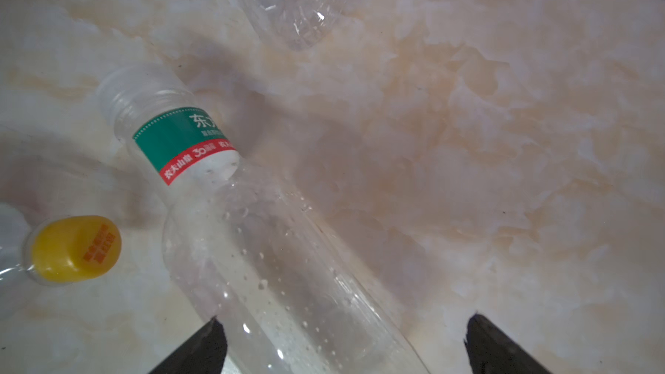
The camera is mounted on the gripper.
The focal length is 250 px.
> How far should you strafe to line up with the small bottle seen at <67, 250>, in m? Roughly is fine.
left: 0.13
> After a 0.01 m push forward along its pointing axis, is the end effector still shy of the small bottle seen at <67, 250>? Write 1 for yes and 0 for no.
1
